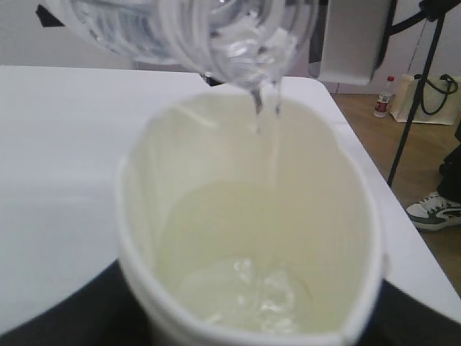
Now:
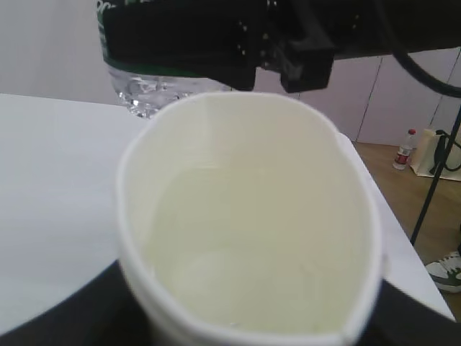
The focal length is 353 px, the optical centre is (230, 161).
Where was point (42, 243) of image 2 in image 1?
[6, 217]
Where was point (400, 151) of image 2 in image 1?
[380, 99]
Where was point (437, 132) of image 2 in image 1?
[415, 76]
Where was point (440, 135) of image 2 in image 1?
[418, 80]
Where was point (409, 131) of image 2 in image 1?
[388, 78]
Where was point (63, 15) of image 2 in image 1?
out of view
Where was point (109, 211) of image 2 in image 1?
[77, 179]
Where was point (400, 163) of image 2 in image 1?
[380, 111]
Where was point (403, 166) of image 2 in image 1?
[383, 113]
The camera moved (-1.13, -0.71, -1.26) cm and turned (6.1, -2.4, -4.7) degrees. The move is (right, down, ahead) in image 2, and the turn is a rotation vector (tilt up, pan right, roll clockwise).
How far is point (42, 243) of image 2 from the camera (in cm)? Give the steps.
Same point in image 1: (6, 217)
Lens distortion: small
With the camera's turn undone = (6, 217) rotated by (-6.1, 2.4, 4.7) degrees = (17, 236)
Disparity in x = 17 − 42 = -25 px
Pixels from centre = 17 − 230 = -213 px
Depth = (focal length × move right − pixels from centre × move ahead) / disparity = (353 × (-1.13) − (-213) × (-1.26)) / (-25) = (-398.89 − 268.38) / (-25) = -667.27 / (-25) = 26.7 cm
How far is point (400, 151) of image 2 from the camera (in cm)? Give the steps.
Same point in image 1: (380, 99)
Lens distortion: small
With the camera's turn undone = (380, 99) rotated by (-6.1, 2.4, 4.7) degrees = (399, 149)
Disparity in y = 149 − 151 = -2 px, too small to triangulate
Estimated depth ≈ 185.7 cm
